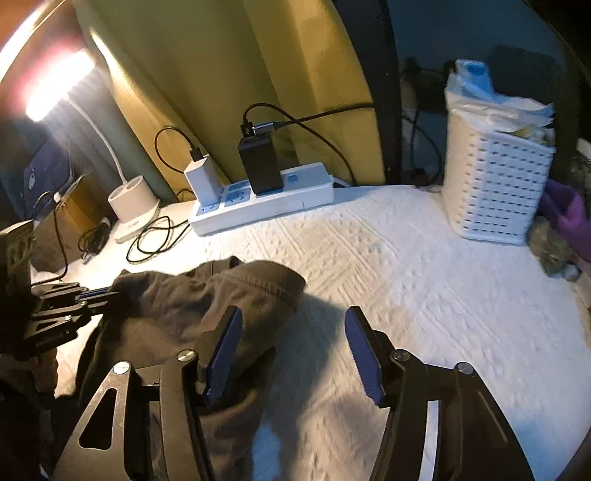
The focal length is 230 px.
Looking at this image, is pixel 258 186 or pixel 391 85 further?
pixel 258 186

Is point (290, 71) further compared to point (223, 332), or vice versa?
point (290, 71)

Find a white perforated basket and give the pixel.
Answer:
[499, 188]

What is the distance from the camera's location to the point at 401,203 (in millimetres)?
238

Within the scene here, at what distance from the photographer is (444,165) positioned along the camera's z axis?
0.703 ft

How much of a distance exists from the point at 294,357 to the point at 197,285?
96 millimetres

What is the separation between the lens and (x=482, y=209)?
0.151 metres

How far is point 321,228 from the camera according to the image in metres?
0.240

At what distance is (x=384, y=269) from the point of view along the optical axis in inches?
7.29

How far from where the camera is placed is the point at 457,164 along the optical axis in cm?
16.7

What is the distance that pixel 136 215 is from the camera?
34.6 centimetres

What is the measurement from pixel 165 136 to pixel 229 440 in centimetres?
33.7

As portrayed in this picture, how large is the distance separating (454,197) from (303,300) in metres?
0.183

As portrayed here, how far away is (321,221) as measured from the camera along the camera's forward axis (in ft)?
0.813

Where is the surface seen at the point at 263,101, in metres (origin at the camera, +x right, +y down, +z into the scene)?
(-0.037, -0.181, 0.228)

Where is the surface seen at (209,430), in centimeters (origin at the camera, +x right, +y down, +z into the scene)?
(-4.7, 9.9, 9.1)

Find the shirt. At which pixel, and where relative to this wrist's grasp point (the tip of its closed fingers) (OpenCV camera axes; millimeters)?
[177,307], offset (-100, 10, 40)

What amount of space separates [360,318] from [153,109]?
0.312m

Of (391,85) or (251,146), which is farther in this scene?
(251,146)
